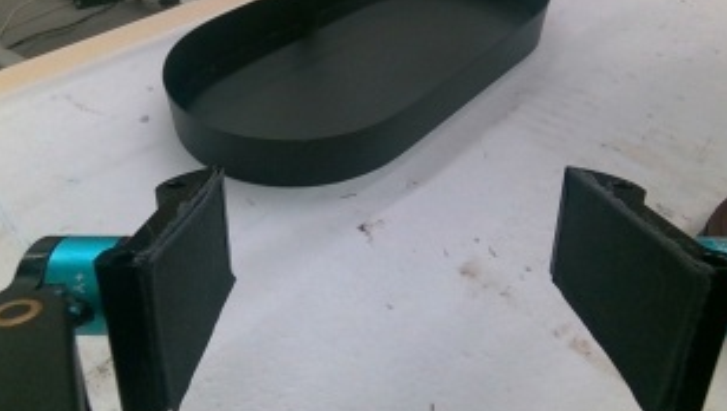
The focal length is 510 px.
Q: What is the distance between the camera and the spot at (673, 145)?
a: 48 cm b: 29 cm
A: b: 29 cm
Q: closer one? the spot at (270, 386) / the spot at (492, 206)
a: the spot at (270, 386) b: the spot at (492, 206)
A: a: the spot at (270, 386)
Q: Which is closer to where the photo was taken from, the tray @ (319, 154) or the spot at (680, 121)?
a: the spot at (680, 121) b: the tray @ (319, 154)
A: b: the tray @ (319, 154)
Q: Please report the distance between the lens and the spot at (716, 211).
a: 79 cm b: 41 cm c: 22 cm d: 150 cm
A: c: 22 cm
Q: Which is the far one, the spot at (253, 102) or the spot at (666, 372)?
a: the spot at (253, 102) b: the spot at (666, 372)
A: a: the spot at (253, 102)
